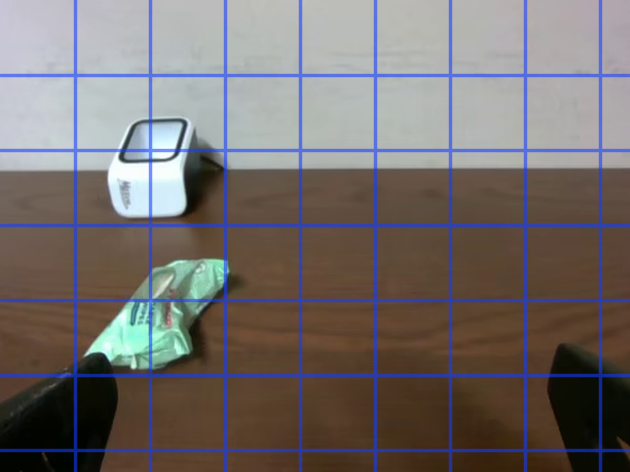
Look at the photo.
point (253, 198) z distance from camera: 0.551 meters
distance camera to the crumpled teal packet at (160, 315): 0.307 meters
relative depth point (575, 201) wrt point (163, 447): 0.249 meters
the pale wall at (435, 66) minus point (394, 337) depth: 0.213 meters
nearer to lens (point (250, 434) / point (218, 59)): Point (250, 434)
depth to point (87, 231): 0.496 meters
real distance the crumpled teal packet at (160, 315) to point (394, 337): 0.176 meters
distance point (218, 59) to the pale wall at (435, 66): 0.282 meters
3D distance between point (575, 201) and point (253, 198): 0.400 meters
